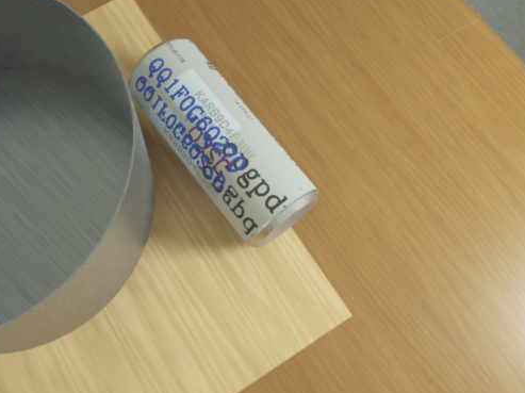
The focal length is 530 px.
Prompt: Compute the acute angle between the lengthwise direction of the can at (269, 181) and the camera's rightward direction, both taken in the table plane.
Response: 52°.

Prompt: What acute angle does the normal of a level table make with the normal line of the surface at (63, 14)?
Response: 90°.

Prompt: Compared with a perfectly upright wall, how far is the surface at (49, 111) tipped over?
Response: 90°.

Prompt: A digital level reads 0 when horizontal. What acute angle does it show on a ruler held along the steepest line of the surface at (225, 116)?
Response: 10°.

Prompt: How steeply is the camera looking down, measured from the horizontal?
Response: 71°.

